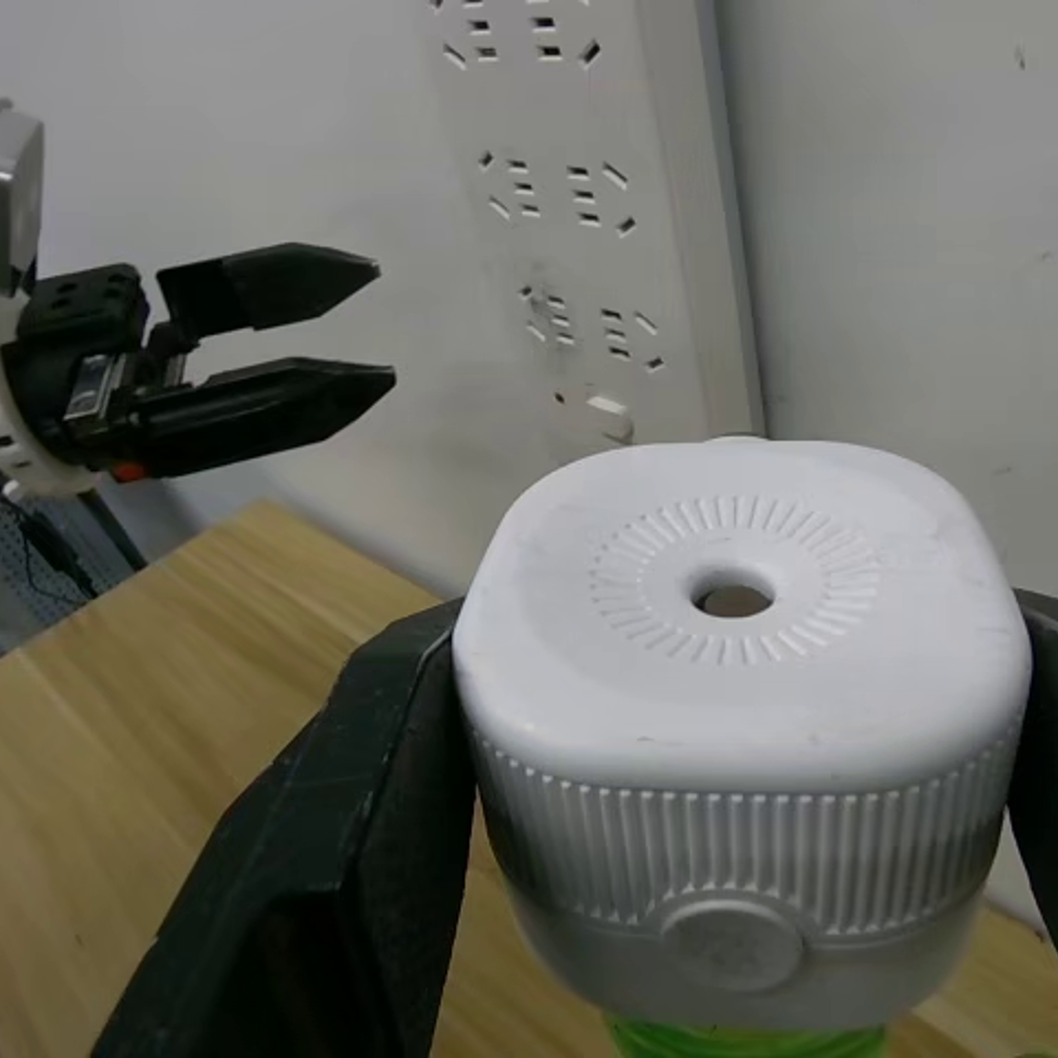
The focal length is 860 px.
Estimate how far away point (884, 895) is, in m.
0.07
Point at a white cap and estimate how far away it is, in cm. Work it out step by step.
Pixel: (746, 810)
Edge pixels: (474, 736), (1015, 736)
Size in the image = 1015 - 474 = 541 px
Physical size ≈ 4.7 cm
Distance = focal length * physical size / size in the image = 860 * 4.7 / 541 = 7.5 cm
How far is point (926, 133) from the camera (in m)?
0.20
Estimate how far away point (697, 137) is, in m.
0.20
